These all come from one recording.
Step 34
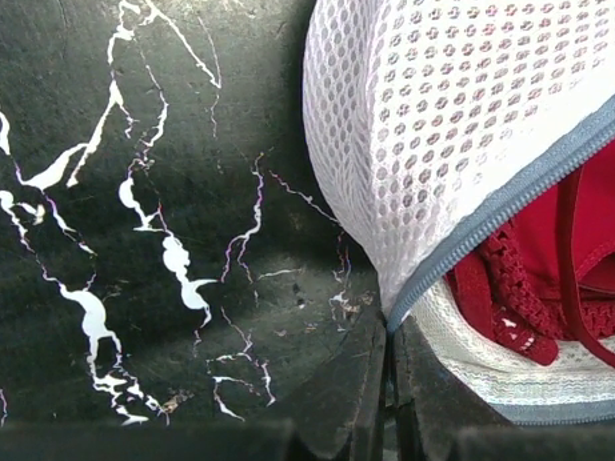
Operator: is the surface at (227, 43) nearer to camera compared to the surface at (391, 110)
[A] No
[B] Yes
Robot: A
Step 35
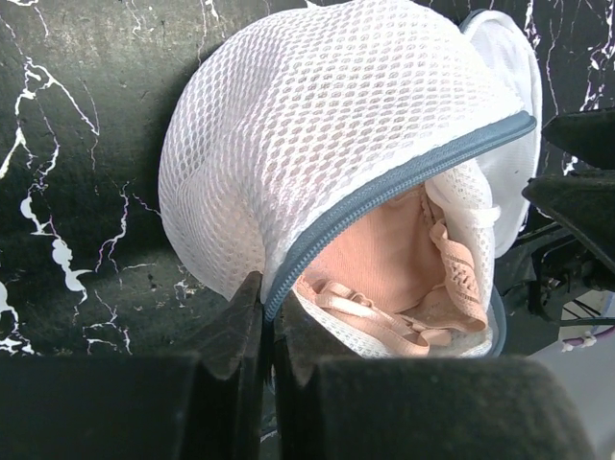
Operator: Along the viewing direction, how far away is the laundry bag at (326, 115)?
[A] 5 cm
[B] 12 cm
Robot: B
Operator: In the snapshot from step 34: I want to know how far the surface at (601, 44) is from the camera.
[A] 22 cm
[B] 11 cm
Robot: B
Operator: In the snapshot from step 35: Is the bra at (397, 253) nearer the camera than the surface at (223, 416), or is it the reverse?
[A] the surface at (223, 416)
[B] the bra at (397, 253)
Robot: A
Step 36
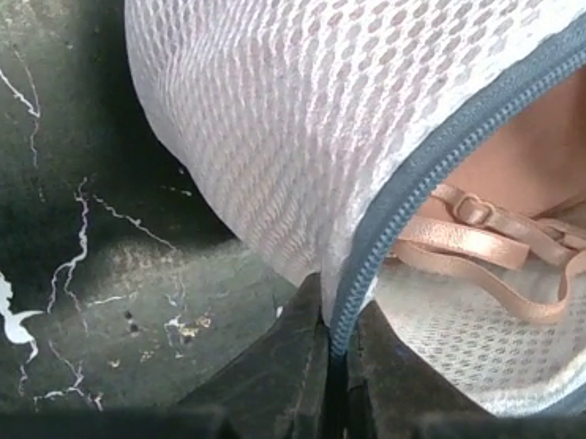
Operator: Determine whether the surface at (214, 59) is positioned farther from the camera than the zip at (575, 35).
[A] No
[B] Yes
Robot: B
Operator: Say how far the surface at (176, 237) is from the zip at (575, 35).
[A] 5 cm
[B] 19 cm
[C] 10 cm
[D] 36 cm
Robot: B
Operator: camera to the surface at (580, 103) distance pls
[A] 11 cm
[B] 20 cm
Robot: B
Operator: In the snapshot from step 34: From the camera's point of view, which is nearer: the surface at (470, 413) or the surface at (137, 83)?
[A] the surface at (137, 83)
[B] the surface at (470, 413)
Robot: B
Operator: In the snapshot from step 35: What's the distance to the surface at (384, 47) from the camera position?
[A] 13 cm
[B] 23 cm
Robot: A
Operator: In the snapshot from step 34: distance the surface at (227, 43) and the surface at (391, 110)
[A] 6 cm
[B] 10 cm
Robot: B
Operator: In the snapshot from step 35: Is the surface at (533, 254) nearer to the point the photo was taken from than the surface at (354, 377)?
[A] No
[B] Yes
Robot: A
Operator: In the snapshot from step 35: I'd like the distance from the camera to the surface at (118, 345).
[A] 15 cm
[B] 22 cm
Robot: B
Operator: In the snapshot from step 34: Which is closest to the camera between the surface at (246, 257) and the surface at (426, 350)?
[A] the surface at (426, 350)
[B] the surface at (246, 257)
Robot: A
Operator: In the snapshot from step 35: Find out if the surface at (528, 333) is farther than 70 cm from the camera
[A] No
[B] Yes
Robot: A
